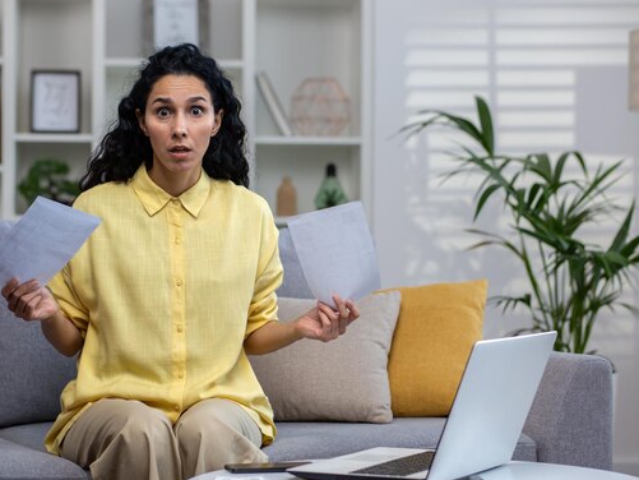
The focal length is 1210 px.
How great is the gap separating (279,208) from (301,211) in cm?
17

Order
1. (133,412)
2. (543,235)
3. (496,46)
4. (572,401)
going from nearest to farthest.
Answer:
(133,412) → (572,401) → (543,235) → (496,46)

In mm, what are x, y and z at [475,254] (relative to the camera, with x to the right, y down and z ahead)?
(566, 53, 4403)

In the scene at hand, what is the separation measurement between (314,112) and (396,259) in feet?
2.08

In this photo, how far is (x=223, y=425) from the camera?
2215 millimetres

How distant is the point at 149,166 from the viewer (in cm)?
258

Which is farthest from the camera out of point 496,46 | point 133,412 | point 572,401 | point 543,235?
point 496,46

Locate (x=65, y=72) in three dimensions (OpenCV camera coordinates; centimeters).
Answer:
(-93, -61, 442)

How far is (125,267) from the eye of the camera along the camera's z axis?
2440 mm

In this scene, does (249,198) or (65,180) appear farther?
(65,180)

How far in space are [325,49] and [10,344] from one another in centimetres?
218

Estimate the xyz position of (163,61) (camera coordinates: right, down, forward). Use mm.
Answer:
(-320, -366, 2486)

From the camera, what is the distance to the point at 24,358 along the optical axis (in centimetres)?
277

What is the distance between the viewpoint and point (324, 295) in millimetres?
2091

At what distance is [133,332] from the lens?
2.41m

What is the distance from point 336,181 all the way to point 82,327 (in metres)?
2.05

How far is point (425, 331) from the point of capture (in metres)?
2.99

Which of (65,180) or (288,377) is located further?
(65,180)

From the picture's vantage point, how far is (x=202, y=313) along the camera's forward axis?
244 centimetres

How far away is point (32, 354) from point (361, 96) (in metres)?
1.93

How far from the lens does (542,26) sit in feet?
14.7

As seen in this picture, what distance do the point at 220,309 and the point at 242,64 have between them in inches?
79.6
